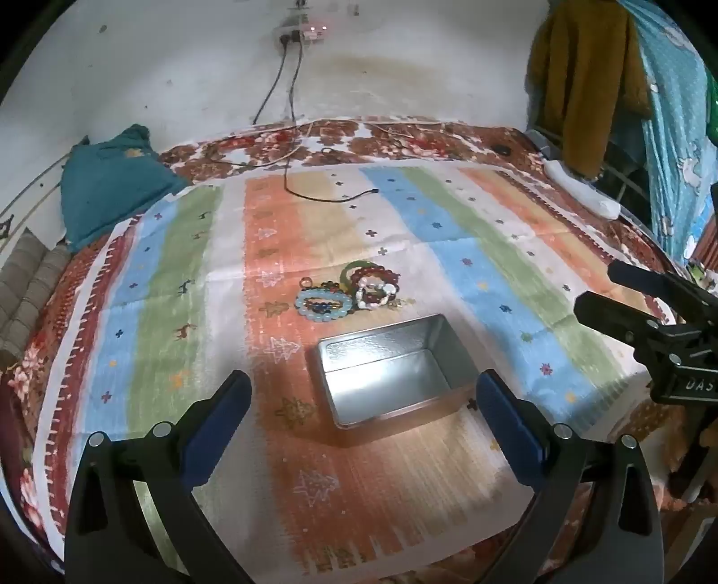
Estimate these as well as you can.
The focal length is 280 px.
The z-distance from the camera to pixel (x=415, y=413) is 23 cm.
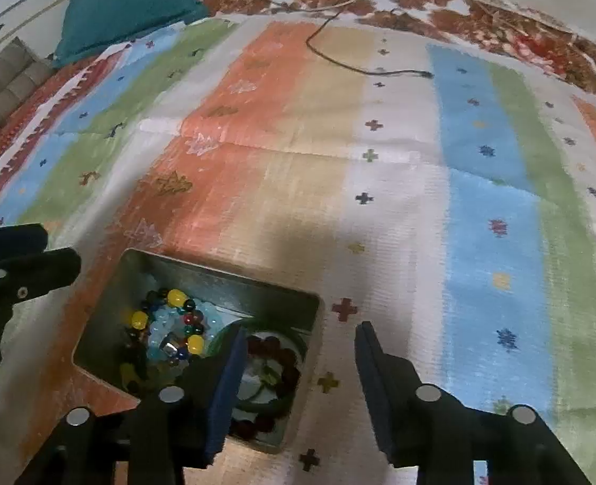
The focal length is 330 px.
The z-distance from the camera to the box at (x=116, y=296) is 20 cm.
